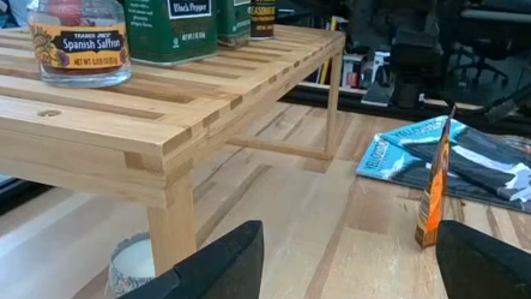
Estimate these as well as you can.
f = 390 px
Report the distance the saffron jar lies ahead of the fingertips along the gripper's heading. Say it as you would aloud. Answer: Nine centimetres
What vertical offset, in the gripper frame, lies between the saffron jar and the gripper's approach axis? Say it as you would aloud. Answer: Six centimetres up
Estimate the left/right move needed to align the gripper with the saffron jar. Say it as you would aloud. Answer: Eleven centimetres to the left
